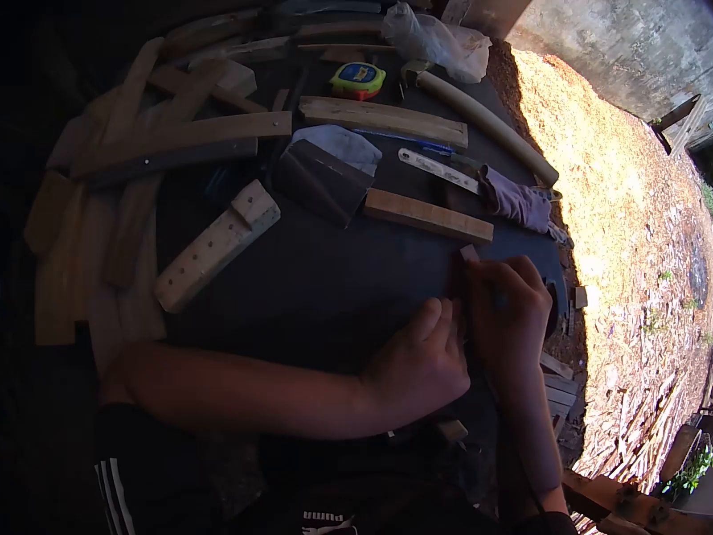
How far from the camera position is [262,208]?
24.2 cm

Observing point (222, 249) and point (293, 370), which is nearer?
point (293, 370)

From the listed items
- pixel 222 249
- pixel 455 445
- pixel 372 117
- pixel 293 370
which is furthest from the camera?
pixel 455 445

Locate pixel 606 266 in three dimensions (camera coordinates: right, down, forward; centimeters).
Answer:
(146.9, -1.9, 111.6)

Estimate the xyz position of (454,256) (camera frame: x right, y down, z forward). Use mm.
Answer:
(105, -12, 283)

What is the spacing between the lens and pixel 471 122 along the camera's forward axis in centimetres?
33.8

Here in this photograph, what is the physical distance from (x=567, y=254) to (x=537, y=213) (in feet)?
3.717

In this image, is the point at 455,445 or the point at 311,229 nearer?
the point at 311,229

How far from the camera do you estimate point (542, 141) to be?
1.148m

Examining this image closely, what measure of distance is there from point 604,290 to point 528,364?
1.565 m

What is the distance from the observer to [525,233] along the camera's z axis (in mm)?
313

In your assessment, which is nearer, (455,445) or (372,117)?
(372,117)

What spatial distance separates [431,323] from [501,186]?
199 mm

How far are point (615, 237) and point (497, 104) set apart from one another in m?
1.122

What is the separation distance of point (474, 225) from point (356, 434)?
243 millimetres

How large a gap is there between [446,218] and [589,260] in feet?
4.733

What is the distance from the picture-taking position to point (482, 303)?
245 mm

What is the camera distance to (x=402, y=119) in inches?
12.14

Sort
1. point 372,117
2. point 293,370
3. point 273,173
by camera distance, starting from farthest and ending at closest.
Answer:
point 372,117, point 273,173, point 293,370

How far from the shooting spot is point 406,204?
27.6 centimetres

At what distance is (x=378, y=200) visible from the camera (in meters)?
0.273

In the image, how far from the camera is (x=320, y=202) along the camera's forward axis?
27.9 cm

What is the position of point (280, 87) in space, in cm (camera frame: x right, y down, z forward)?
(-11.0, -24.9, 31.1)
